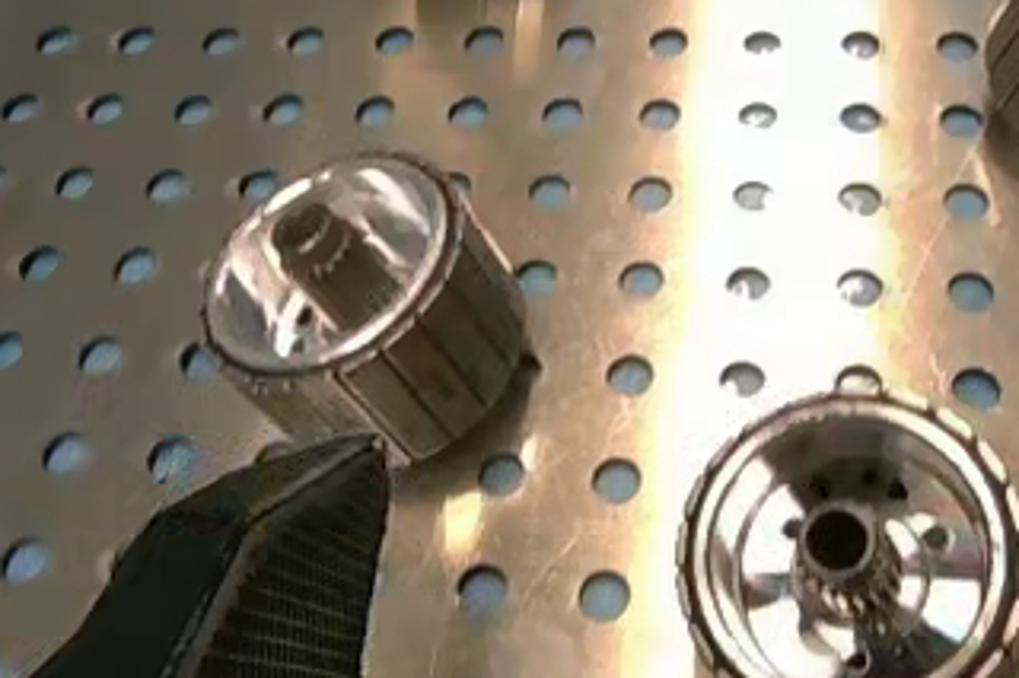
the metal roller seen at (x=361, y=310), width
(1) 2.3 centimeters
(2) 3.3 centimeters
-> 2
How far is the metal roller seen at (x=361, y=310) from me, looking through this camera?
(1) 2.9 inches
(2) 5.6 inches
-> 2
